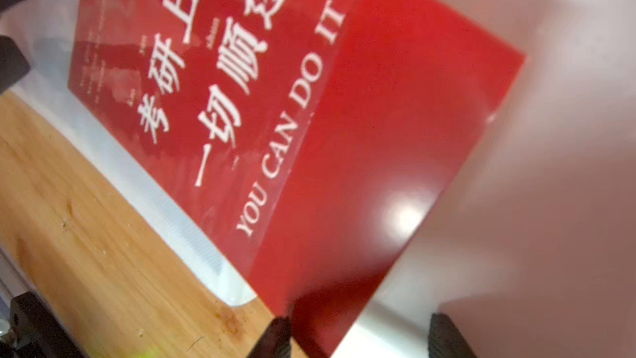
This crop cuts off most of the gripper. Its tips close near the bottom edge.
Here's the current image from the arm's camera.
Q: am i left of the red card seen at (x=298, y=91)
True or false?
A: false
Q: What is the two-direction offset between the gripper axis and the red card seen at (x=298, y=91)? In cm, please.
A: left by 1.8; up by 6.0
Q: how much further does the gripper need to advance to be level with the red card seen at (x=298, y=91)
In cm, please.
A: 2.5
